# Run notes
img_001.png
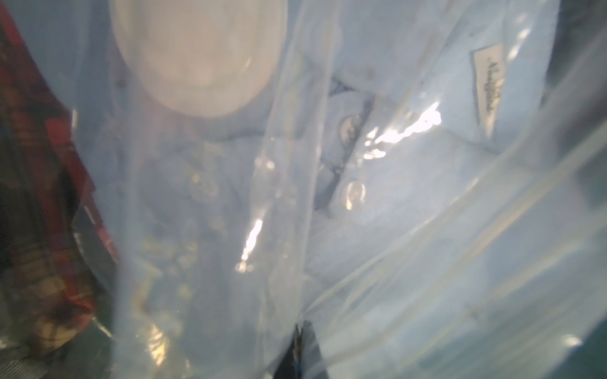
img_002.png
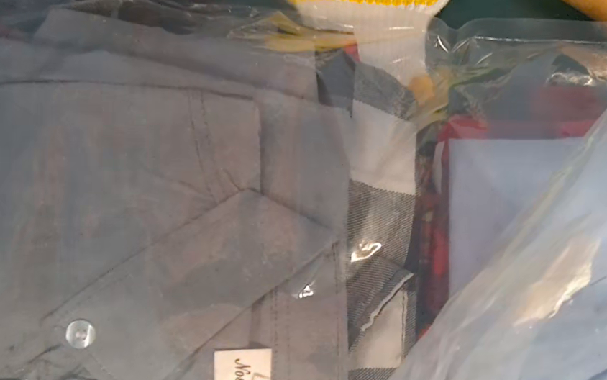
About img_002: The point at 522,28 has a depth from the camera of 11.3in.
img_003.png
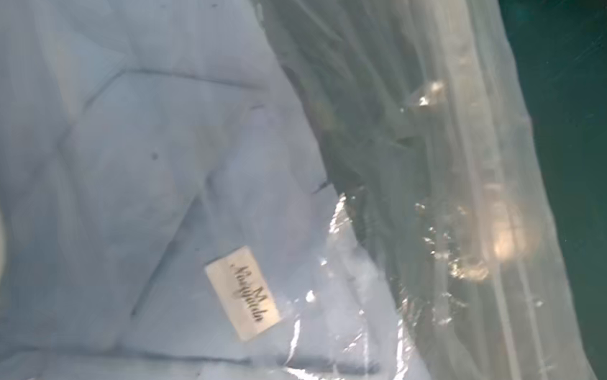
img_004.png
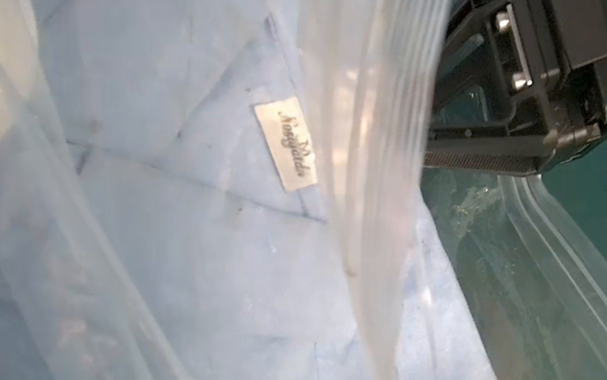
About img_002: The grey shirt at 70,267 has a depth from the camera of 8.8in.
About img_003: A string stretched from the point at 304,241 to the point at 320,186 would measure 0.9in.
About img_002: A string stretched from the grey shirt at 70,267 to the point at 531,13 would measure 11.2in.
